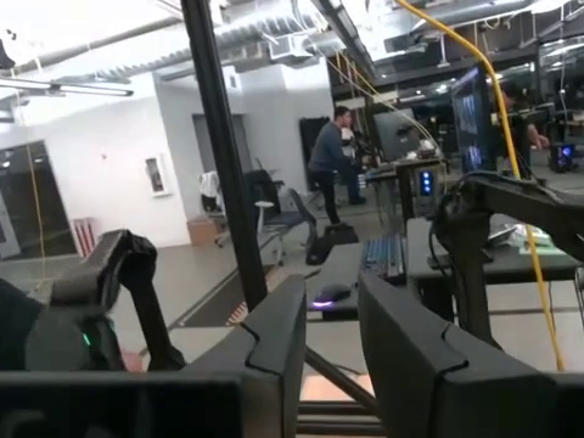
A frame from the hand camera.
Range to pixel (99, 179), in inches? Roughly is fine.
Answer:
215 in
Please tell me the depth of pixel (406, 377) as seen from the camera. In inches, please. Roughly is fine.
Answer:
3 in
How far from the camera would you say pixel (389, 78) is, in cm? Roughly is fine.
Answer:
509 cm
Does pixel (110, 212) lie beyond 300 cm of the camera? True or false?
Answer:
true
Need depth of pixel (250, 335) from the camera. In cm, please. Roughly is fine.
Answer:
7 cm
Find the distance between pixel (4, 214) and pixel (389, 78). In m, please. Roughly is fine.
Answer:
5.38 m
